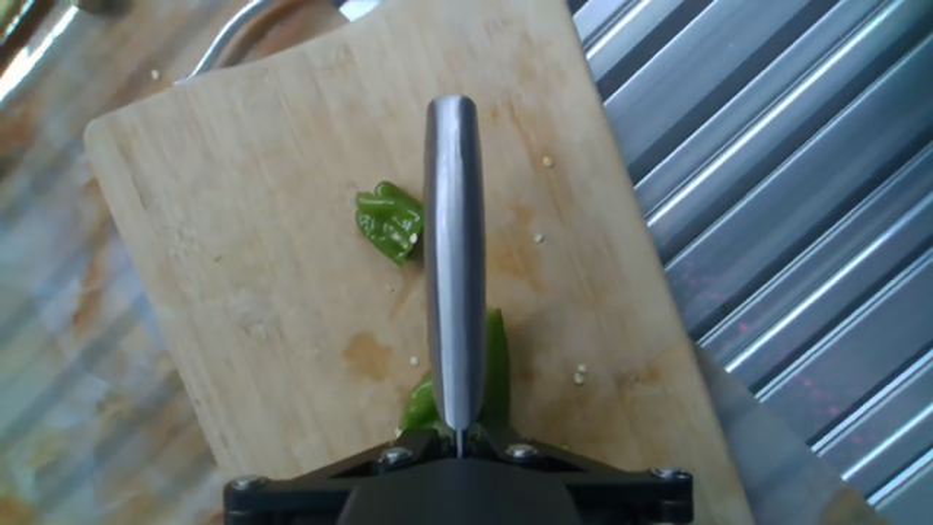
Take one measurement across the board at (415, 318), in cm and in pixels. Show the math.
Actual size: about 23.4 cm
Edges: (193, 400), (647, 233)
Size in pixels = sqrt((647 - 193)^2 + (400 - 233)^2) = 484 px
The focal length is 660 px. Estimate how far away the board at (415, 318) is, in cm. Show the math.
Distance = focal length * actual size / size in pixels = 660 * 23.4 / 484 = 31.9 cm
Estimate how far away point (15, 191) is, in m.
0.340
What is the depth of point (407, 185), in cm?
30.9
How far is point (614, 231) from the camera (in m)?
0.303
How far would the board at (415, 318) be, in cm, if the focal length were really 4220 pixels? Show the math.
Distance = focal length * actual size / size in pixels = 4220 * 23.4 / 484 = 204.0 cm
